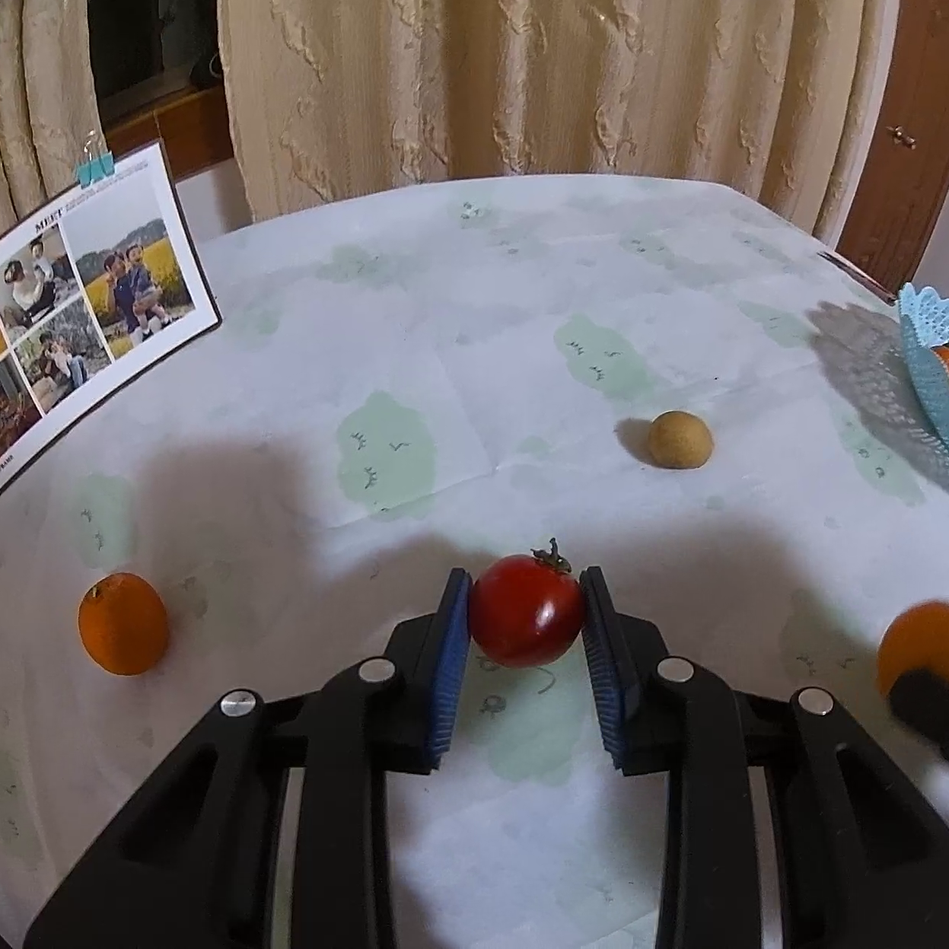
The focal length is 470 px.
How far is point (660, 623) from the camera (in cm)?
15.2
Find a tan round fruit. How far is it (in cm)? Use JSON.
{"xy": [680, 438], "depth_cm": 18.4}
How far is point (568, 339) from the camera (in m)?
0.252
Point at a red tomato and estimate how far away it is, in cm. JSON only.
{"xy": [528, 606], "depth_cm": 10.4}
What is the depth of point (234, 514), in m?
0.170
